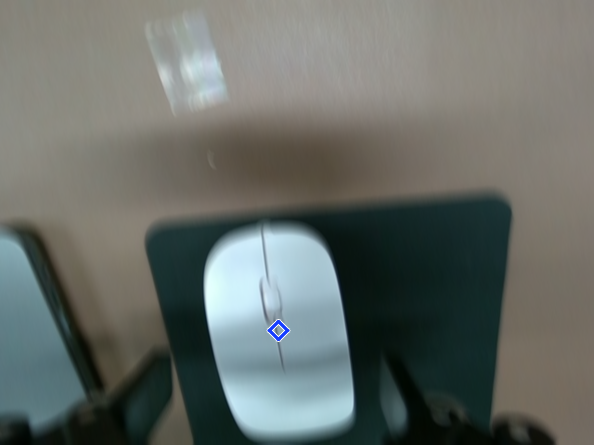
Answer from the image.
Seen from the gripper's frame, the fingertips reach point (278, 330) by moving 0.1 centimeters to the right, 1.9 centimeters up and 0.9 centimeters back.
